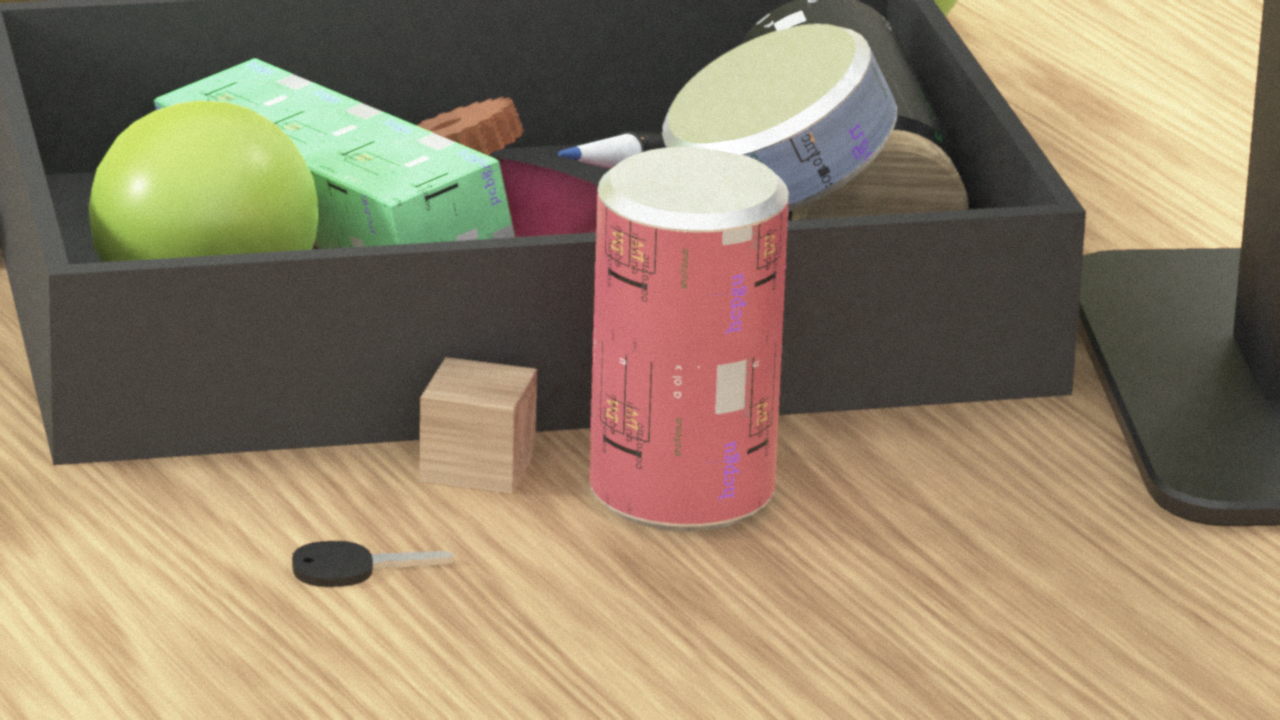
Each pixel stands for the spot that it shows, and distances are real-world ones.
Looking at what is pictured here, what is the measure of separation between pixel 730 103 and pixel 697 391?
0.184 metres

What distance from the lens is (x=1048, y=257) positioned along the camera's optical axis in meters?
1.825

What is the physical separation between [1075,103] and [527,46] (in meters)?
0.248

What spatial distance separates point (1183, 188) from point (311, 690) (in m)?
0.546

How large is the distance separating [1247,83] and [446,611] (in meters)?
0.592

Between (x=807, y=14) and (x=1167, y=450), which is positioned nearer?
(x=1167, y=450)

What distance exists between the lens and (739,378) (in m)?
1.719

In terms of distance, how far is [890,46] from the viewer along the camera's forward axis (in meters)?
1.959

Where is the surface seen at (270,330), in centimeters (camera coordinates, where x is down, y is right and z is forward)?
(-1.1, -13.2, 177.0)

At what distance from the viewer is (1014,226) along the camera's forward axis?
71.49 inches

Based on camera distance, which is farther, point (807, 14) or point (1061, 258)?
point (807, 14)

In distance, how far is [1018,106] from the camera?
2.103m

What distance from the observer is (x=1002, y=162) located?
6.218ft

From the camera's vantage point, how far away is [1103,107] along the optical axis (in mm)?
2105

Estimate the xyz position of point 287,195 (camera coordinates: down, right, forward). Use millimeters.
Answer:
(-60, -128, 1808)

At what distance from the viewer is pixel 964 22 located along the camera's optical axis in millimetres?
2188
